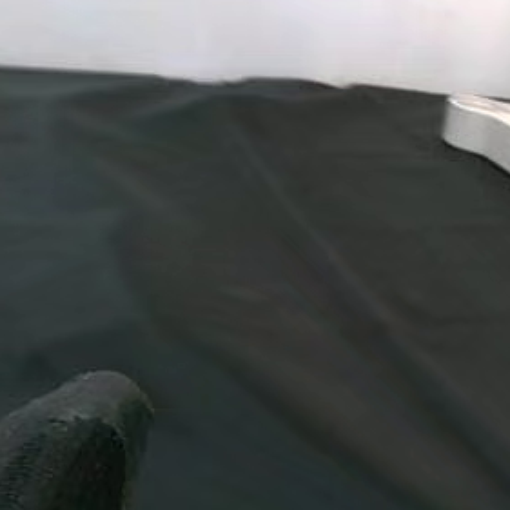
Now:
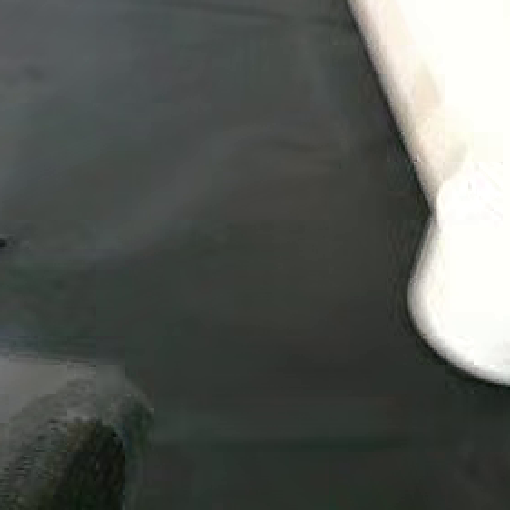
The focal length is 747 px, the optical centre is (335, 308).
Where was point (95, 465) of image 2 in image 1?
on the gripper
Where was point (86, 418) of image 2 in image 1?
on the gripper
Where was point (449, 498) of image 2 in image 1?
out of view
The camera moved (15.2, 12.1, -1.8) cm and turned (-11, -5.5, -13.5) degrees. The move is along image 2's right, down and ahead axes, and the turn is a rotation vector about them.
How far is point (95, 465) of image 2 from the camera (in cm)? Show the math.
Match in image 1: it moves with the camera, so can't triangulate
Depth ≈ 8.1 cm
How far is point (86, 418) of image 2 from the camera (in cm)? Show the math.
Match in image 1: it moves with the camera, so can't triangulate
Depth ≈ 8.2 cm
